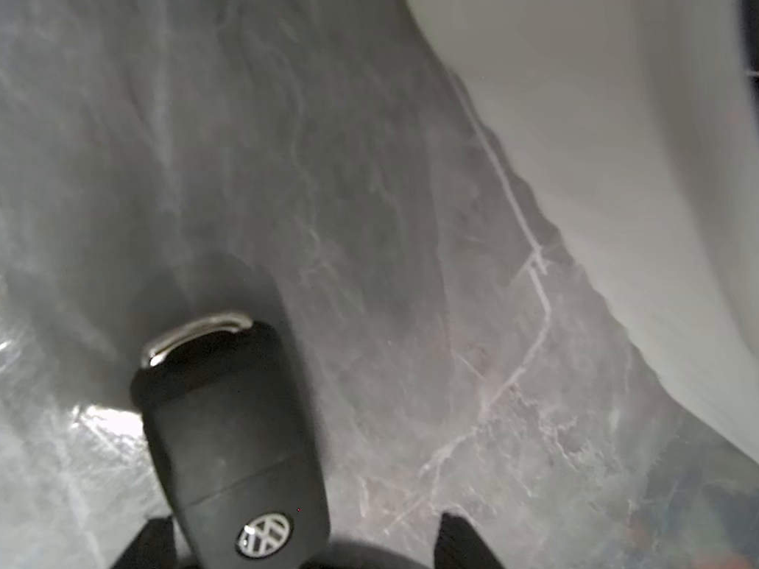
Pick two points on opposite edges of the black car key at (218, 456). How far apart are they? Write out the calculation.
Actual span: about 3.1 cm
Edges: (158, 476), (307, 427)
Span in pixels = sqrt((307 - 158)^2 + (476 - 427)^2) = 157 px
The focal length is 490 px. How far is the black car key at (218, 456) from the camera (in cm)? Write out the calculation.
Distance from the camera = focal length * actual span / span in pixels = 490 * 3.1 / 157 = 9.7 cm
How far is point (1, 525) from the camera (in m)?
0.107
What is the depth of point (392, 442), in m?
0.143
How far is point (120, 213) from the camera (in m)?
0.093
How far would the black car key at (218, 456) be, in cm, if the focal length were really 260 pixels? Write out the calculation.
Distance from the camera = focal length * actual span / span in pixels = 260 * 3.1 / 157 = 5.1 cm
